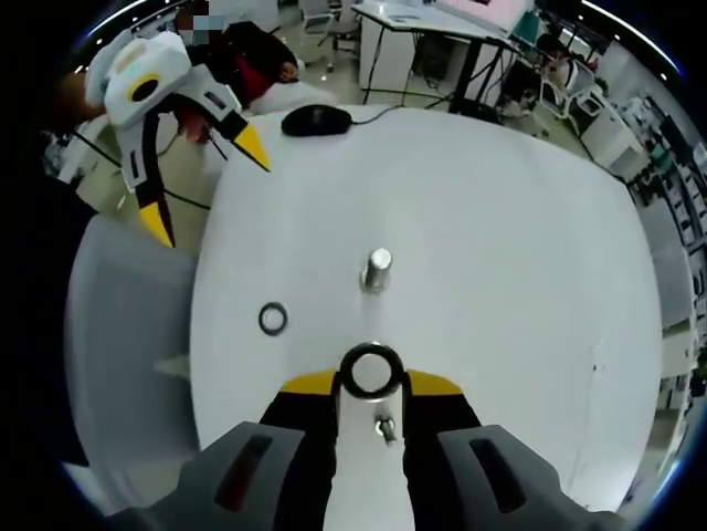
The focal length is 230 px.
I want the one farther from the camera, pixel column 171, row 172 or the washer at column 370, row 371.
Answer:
Pixel column 171, row 172
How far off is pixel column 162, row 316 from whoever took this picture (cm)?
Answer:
20.4 cm
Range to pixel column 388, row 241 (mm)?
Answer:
264 mm
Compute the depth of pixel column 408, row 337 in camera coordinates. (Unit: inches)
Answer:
9.1 in
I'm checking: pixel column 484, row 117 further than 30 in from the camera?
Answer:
Yes
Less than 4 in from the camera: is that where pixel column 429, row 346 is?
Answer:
No
